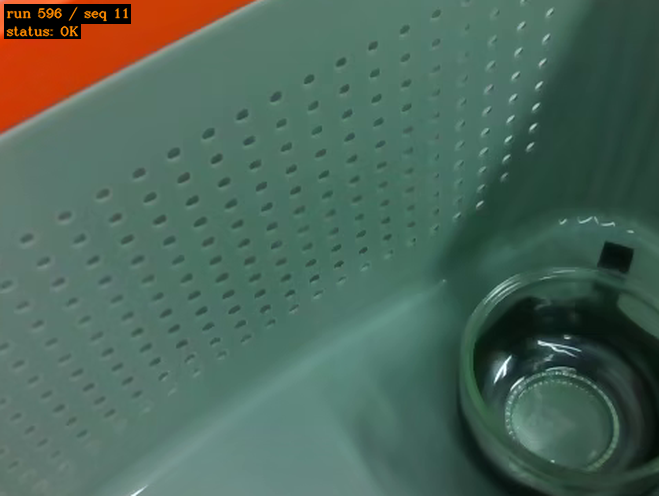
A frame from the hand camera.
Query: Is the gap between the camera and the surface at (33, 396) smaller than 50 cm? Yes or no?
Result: Yes
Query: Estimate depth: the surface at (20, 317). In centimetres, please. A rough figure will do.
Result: Approx. 21 cm
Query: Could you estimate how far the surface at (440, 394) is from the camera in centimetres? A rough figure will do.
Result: Approx. 31 cm
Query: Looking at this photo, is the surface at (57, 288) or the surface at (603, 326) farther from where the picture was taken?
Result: The surface at (603, 326)
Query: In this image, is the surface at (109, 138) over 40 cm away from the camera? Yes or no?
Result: No
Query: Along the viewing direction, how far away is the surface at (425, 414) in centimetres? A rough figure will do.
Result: Approx. 31 cm
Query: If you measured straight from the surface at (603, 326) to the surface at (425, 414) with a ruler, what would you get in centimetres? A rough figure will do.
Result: Approx. 7 cm
